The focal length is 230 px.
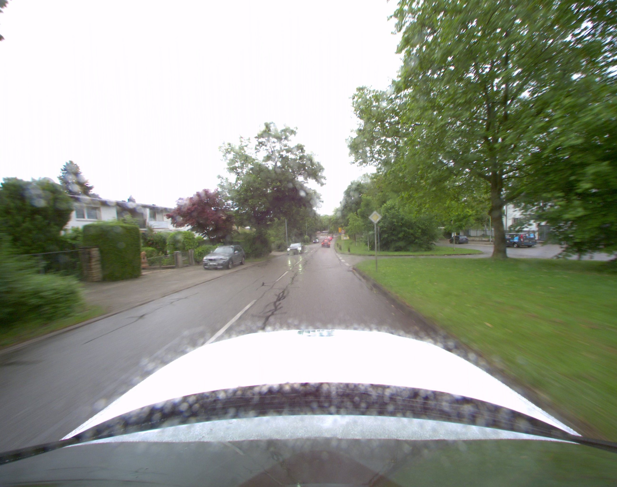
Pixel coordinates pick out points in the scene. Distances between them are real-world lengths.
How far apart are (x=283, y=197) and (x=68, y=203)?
45.5 ft

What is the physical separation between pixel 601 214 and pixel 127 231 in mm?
19234

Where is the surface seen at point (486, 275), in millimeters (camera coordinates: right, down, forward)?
(5706, 1100, 7576)

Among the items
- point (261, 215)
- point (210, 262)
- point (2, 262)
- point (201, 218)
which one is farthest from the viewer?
point (261, 215)

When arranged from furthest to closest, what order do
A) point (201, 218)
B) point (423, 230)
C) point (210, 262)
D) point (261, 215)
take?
point (423, 230), point (261, 215), point (201, 218), point (210, 262)

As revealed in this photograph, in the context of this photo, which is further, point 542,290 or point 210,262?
point 210,262

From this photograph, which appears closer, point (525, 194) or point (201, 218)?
point (525, 194)

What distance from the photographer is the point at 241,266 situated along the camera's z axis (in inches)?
656

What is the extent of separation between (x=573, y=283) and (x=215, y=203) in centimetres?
2362

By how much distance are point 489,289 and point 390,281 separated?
96.7 inches

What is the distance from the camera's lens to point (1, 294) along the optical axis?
4.15m

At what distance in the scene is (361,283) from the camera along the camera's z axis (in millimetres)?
8261

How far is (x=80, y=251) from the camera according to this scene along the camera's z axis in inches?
451

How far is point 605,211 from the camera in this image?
764 centimetres

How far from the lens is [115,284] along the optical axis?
9709 mm

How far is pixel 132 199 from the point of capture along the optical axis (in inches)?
1188

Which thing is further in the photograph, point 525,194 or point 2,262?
point 525,194

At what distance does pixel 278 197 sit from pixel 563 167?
742 inches

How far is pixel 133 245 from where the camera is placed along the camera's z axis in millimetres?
11371

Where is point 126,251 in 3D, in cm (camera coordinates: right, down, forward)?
(-883, 44, 1097)

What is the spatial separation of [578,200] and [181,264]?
20174mm

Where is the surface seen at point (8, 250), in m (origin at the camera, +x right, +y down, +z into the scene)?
(-5.86, 0.16, 4.45)

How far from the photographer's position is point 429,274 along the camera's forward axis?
8.38m
